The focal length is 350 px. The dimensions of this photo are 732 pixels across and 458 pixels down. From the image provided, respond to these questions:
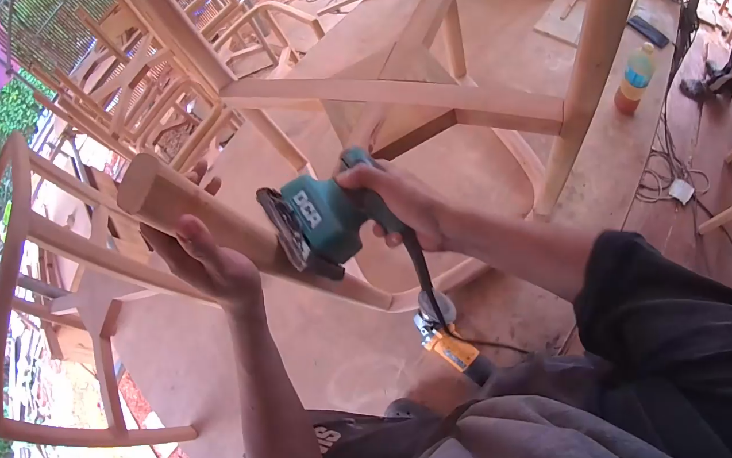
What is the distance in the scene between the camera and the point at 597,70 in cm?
30.7

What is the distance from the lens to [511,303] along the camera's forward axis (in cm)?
75.0

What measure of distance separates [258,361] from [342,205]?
184 mm

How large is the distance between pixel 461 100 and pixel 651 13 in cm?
111.7

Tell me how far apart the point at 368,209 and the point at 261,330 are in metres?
0.169

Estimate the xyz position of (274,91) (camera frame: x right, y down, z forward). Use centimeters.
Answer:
(-17.6, -24.7, 60.6)

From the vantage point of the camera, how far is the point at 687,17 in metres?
0.772

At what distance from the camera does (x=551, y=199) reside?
64.9 centimetres

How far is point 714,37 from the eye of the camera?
128.4cm

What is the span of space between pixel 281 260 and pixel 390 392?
568 millimetres

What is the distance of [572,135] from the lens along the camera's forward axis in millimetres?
432

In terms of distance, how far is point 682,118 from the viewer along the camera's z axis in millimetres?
1288

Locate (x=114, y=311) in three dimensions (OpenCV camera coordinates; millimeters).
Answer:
(-689, 243, 759)

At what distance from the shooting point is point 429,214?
13.44 inches

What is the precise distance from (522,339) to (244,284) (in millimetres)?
653

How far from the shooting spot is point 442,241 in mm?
357

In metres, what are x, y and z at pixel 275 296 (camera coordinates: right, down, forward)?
(-0.250, 0.187, 0.939)
